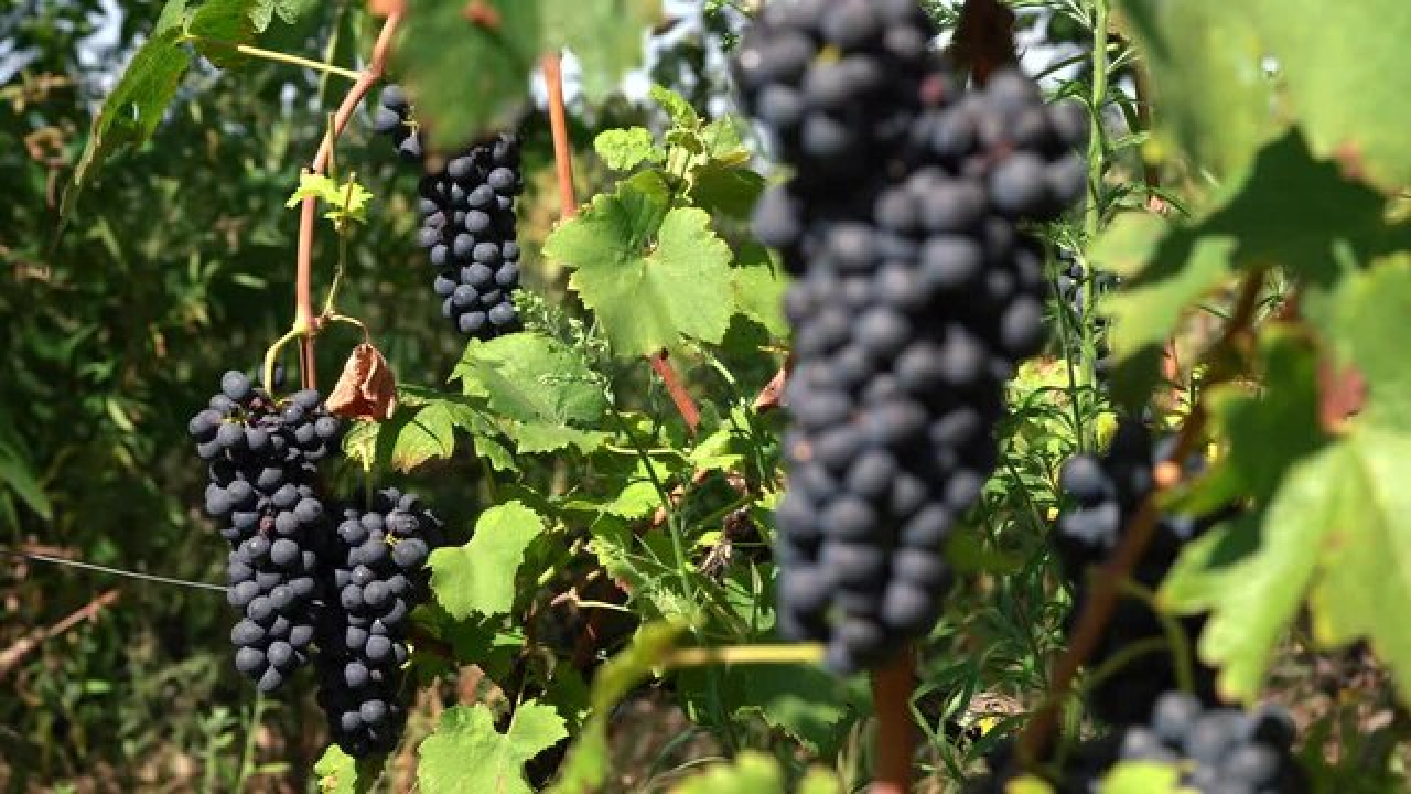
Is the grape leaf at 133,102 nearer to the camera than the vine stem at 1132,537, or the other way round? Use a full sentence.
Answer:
Of the vine stem at 1132,537 and the grape leaf at 133,102, nearest the camera position is the vine stem.
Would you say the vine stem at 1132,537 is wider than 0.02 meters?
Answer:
no
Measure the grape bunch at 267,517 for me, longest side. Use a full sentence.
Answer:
Tip to tip, the grape bunch at 267,517 measures about 0.15 meters.
